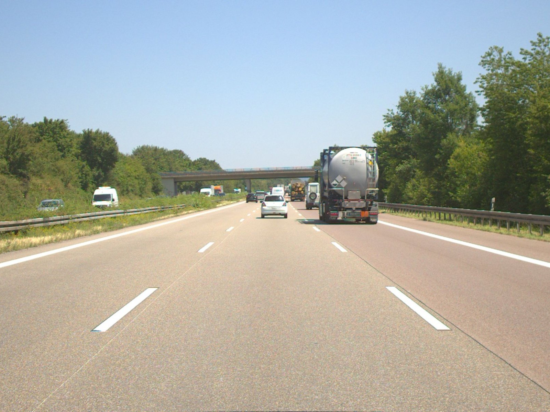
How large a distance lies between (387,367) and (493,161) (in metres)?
64.5

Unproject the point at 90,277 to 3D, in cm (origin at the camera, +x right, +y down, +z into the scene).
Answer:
(-328, 127, 2104)

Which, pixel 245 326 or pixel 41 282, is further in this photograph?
pixel 41 282

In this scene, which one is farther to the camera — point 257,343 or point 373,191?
point 373,191

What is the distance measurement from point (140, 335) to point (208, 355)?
1.55 metres

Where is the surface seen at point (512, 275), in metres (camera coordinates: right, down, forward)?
(4.29, 1.25, 21.24)

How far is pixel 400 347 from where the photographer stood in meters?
11.6

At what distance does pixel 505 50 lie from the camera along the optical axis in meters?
65.4

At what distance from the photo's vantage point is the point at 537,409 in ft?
27.1

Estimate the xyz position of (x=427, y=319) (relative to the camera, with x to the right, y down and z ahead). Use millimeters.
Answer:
(1832, 1357, 14130)

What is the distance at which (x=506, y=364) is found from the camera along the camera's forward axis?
10.4 m

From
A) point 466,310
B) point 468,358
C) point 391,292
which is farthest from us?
point 391,292

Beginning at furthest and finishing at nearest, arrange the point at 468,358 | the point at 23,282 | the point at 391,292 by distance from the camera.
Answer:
the point at 23,282
the point at 391,292
the point at 468,358

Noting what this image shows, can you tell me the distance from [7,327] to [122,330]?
142 cm

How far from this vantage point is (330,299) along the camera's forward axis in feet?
55.2

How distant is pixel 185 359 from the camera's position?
10.7 meters

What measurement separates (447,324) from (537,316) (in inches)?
55.7

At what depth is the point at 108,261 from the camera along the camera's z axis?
26128 mm

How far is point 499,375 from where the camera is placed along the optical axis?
9850 mm

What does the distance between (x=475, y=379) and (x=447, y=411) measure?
144 centimetres

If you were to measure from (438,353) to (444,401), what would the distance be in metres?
2.53

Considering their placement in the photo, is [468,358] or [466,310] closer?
[468,358]

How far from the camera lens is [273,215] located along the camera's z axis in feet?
246
